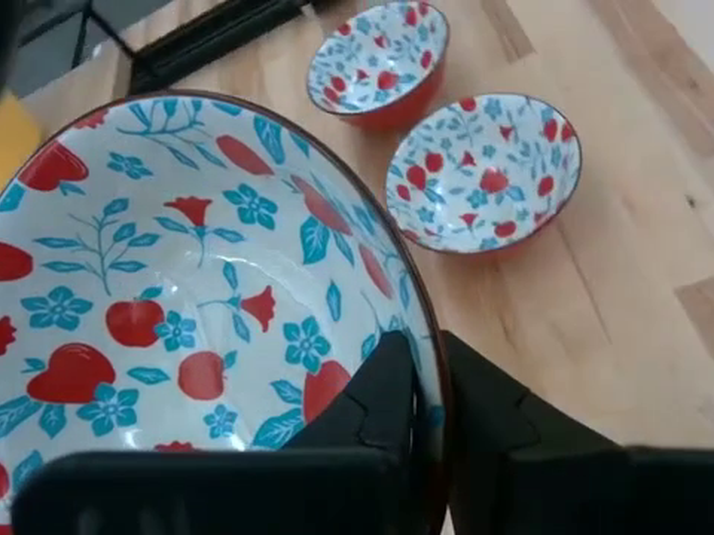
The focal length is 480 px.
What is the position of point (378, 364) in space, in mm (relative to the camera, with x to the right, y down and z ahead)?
(4, 17, 86)

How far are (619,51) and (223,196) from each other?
13.97 inches

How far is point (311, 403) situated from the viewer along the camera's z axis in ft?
0.43

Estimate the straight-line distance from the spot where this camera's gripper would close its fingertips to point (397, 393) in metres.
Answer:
0.04

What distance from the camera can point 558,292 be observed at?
0.29 meters

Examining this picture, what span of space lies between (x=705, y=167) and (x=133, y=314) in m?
0.33

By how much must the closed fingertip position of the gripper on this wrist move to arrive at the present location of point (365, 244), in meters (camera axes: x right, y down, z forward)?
(-0.013, -0.025, -0.005)

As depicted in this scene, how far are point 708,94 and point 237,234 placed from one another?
337mm

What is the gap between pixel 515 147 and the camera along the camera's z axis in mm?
326

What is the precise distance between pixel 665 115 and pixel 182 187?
1.072 feet

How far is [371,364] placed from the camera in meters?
0.09

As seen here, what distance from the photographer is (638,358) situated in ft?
0.85

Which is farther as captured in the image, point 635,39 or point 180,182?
point 635,39

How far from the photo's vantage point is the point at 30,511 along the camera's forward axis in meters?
0.04

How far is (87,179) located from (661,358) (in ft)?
0.91

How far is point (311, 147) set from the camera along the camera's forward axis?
9.6 centimetres

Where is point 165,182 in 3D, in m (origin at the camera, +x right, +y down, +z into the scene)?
(-0.050, -0.022, 0.128)

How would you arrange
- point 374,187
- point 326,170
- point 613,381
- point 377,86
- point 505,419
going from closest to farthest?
point 505,419, point 326,170, point 613,381, point 374,187, point 377,86

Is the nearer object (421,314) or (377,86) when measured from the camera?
(421,314)

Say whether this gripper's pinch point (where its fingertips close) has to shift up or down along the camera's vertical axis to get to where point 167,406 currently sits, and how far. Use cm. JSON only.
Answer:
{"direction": "down", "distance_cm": 2.1}

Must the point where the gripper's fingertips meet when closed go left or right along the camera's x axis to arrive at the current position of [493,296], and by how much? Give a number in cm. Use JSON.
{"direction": "right", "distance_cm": 7.4}

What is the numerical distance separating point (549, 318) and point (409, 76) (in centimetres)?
24.6

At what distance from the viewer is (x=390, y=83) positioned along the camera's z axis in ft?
1.40

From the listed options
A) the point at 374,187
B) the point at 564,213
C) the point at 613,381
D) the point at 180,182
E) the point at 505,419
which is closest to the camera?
the point at 505,419

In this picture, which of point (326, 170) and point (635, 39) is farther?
point (635, 39)

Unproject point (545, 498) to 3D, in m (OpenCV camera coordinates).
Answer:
(0.020, 0.024, 0.048)

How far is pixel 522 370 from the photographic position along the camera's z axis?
0.927ft
